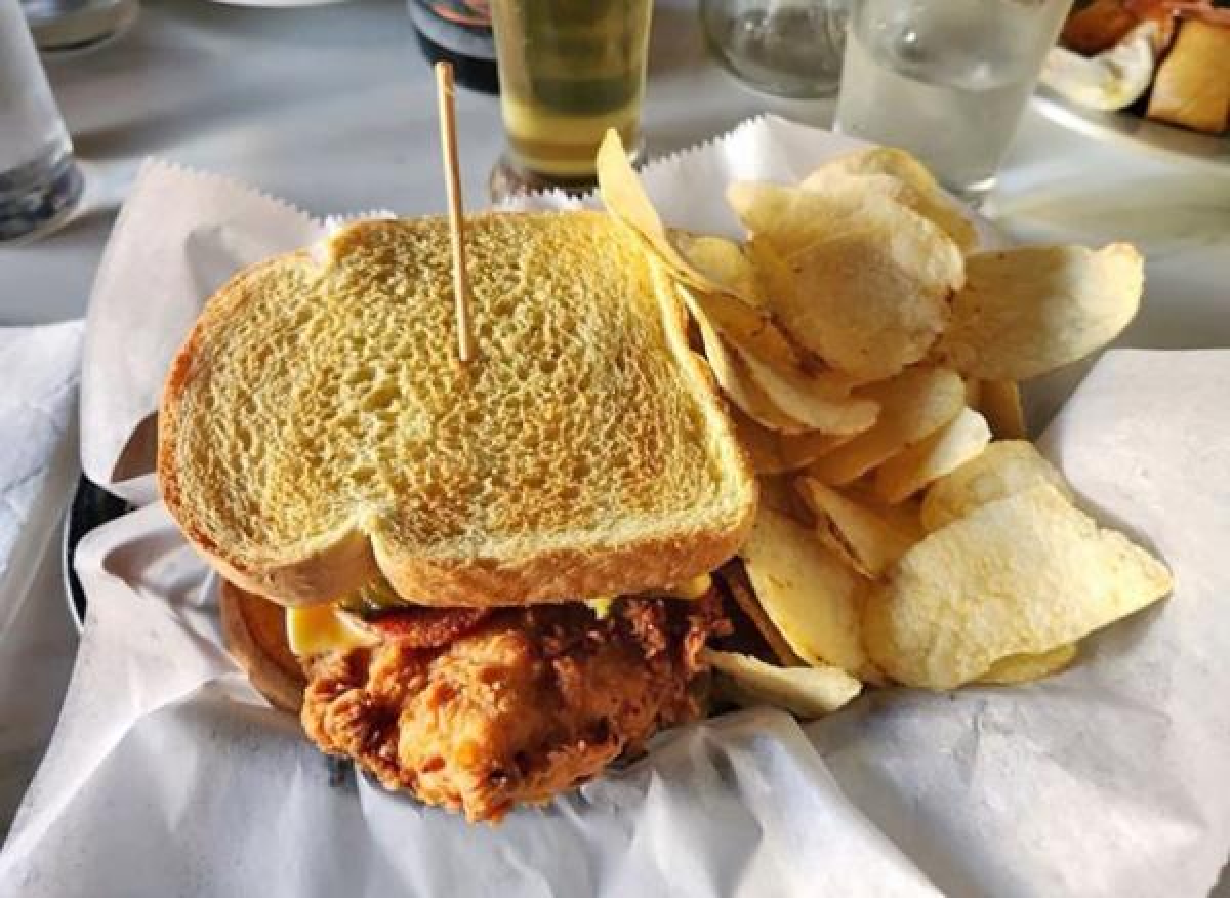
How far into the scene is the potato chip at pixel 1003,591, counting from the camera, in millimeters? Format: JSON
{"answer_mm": 396}

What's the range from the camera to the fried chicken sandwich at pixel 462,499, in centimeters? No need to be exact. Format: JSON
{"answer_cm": 40}

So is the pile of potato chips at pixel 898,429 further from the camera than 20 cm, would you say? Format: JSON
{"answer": true}

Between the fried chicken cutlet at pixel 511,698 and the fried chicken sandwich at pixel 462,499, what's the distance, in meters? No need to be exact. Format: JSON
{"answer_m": 0.05}

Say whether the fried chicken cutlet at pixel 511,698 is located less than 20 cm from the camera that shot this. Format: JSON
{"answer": false}

